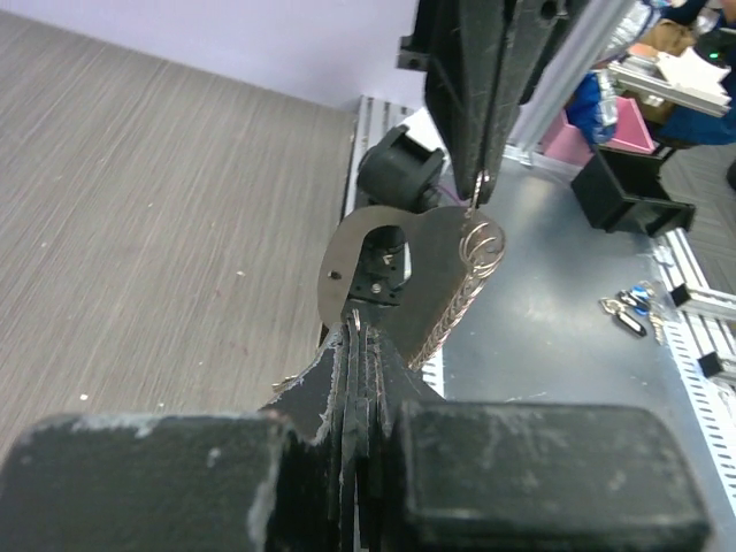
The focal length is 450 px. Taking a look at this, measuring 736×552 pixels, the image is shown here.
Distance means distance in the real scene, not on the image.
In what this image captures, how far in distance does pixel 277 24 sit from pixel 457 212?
59.5 centimetres

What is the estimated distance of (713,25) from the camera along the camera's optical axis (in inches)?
45.04

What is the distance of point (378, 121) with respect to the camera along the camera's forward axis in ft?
2.397

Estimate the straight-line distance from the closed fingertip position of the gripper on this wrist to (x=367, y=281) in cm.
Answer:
37.5

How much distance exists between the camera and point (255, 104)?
2.198 ft

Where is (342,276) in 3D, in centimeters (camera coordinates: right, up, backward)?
(-1.4, 0.1, -24.2)

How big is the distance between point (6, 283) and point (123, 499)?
0.503 metres

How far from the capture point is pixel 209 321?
45.0 cm

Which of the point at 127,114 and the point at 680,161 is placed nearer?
the point at 127,114

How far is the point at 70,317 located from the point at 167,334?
0.086 metres

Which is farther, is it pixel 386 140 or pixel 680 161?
pixel 680 161

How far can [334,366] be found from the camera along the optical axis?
0.330 feet

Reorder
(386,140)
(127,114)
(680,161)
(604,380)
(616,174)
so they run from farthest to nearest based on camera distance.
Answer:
(680,161) > (616,174) > (127,114) > (604,380) > (386,140)

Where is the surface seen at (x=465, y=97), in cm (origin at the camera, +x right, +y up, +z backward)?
(4.1, 7.8, -19.4)

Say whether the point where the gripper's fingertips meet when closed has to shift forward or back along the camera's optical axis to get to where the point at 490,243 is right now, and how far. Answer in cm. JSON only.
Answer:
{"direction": "forward", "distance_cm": 5.3}

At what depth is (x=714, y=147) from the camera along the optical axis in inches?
120.71

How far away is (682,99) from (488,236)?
4.074ft

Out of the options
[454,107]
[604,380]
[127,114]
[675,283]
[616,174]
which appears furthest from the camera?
[616,174]

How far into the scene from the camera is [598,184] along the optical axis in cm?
69.9

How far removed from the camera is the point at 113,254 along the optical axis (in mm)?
463

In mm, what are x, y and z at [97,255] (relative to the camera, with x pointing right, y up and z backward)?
(-278, 23, -457)

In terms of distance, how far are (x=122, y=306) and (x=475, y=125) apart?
15.09 inches

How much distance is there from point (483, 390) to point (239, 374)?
0.256 m

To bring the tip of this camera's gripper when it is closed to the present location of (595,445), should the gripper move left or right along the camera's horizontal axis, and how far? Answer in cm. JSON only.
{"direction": "right", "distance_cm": 2.0}

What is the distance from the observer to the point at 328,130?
0.682m

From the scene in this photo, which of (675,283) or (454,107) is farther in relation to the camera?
(675,283)

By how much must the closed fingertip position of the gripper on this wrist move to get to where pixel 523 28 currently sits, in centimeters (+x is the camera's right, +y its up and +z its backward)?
(6.7, 12.1, -3.5)
